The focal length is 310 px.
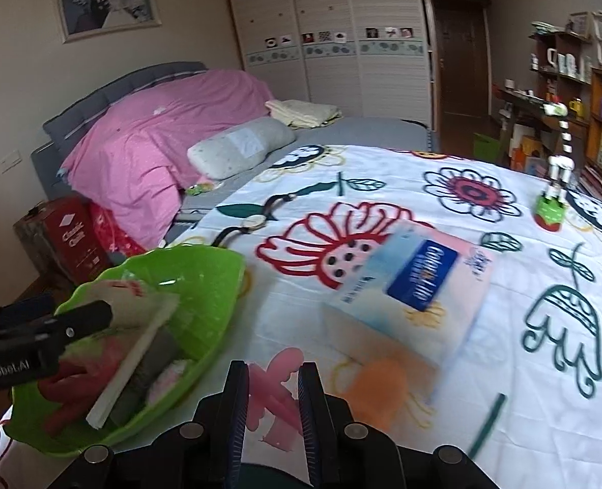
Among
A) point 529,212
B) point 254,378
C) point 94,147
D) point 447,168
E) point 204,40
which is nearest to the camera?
point 254,378

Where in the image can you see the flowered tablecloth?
(576, 402)

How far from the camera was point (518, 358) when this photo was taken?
0.619 ft

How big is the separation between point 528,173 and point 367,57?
2.143 metres

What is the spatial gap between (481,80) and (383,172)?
4.965 meters

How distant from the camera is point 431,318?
0.574ft

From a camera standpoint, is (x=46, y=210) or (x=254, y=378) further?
(x=46, y=210)

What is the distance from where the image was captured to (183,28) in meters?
2.535

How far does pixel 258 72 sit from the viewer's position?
3564mm

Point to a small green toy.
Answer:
(549, 204)

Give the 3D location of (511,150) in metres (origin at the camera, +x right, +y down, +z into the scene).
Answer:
(1.846, -0.885, 2.221)

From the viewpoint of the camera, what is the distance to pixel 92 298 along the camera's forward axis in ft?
0.643

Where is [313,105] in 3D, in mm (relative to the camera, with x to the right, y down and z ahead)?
(126, -1176, 2457)

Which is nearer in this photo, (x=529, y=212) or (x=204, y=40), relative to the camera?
(x=529, y=212)

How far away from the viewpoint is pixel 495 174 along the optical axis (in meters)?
0.440

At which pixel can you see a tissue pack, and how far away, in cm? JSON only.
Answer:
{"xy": [413, 291], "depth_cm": 19.3}

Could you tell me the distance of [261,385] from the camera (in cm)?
12.8

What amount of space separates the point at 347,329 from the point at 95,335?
0.185 meters

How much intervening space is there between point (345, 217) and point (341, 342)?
19.1 centimetres

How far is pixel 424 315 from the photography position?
0.579 ft

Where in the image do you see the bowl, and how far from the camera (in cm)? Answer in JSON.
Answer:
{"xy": [198, 276], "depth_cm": 27.7}
